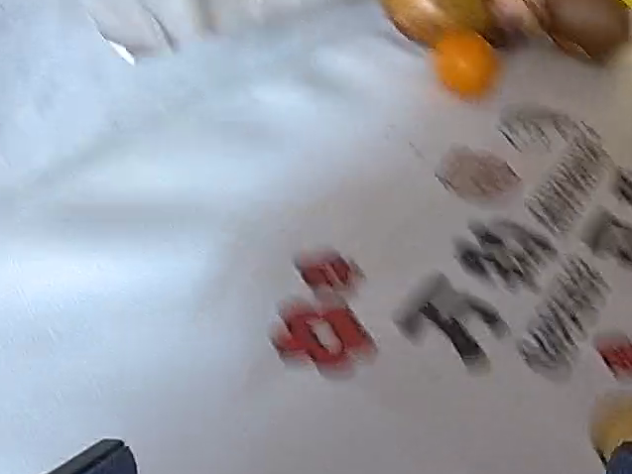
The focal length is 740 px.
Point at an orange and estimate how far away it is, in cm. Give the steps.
Position in the image: (465, 62)
Edge pixels: (440, 37), (490, 88)
Apparent size = sqrt((490 - 440)^2 + (88 - 37)^2) = 71 px
Real size ≈ 3.7 cm
Depth = focal length * real size / apparent size = 740 * 3.7 / 71 = 38.6 cm
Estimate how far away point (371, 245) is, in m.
0.273
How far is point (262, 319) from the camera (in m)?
0.236
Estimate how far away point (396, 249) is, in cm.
27.4
